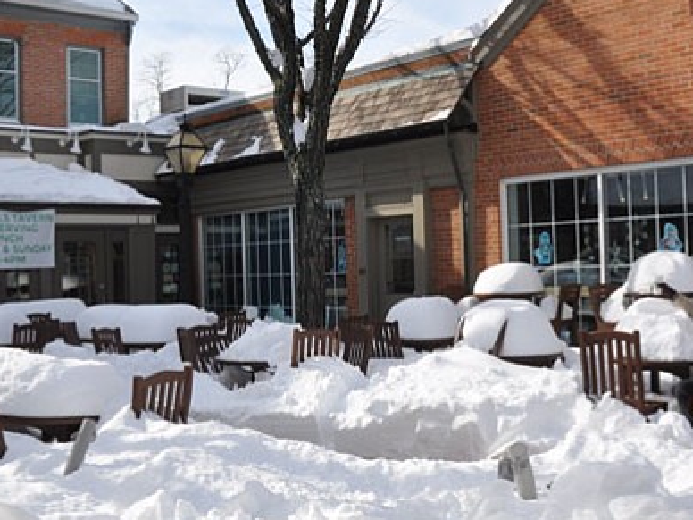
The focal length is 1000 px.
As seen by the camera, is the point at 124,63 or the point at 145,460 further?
the point at 124,63

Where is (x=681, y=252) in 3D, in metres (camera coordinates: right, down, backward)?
(3.92, -0.08, -11.77)

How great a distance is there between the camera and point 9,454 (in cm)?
679

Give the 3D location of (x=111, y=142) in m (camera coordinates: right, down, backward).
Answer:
(-4.92, -2.47, -20.74)

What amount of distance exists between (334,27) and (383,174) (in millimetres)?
3865

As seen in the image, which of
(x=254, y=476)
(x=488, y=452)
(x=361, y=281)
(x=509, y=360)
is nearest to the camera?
(x=254, y=476)

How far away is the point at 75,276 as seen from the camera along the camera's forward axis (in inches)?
756

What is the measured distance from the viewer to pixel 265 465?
6336 millimetres

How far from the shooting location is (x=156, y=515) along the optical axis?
15.8 feet

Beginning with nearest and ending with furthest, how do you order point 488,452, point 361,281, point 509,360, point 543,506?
point 543,506, point 488,452, point 509,360, point 361,281

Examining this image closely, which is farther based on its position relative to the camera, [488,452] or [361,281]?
[361,281]

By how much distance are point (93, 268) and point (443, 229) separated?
306 inches

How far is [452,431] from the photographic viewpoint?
8.36m

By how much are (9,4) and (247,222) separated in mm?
6921

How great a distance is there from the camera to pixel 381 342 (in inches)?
445

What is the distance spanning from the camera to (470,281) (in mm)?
14378

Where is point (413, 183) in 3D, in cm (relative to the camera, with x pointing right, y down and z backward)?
(103, -118, -1531)

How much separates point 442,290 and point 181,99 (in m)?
12.3

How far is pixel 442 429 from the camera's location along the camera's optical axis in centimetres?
845

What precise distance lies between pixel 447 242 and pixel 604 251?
267cm

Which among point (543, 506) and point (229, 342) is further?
point (229, 342)

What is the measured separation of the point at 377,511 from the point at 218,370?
6.29 m

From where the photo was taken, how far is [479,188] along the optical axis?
14429 mm
